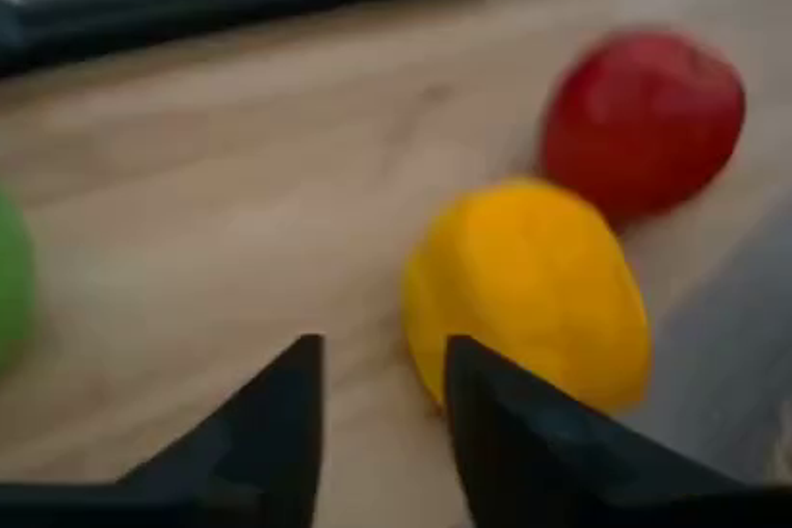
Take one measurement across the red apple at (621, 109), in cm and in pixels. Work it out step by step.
Real span ≈ 7.7 cm
Edge pixels: (568, 71), (714, 178)
Span in the image = √((714 - 568)² + (178 - 71)²) = 181 px
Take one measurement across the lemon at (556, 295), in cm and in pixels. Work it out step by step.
Real span ≈ 8.3 cm
Edge pixels: (401, 295), (642, 295)
Span in the image = 642 - 401 = 241 px
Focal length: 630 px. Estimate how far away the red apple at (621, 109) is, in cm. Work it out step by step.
Depth = focal length · real span / span in the image = 630 · 7.7 / 181 = 26.8 cm
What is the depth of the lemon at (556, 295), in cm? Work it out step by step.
Depth = focal length · real span / span in the image = 630 · 8.3 / 241 = 21.7 cm
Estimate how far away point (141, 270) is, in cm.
25.4
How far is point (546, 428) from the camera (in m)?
0.07
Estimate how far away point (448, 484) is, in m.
0.23
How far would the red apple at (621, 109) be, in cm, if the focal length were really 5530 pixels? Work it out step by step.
Depth = focal length · real span / span in the image = 5530 · 7.7 / 181 = 235.3 cm
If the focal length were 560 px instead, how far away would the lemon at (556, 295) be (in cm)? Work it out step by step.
Depth = focal length · real span / span in the image = 560 · 8.3 / 241 = 19.3 cm
